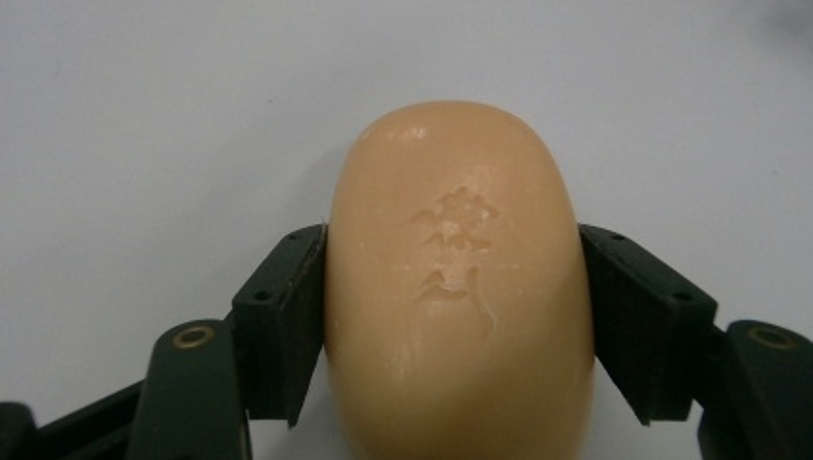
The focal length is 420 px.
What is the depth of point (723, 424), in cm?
6.1
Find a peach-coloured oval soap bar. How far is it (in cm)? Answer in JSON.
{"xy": [459, 322], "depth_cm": 7.0}
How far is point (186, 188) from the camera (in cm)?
13.4
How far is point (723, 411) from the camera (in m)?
0.061
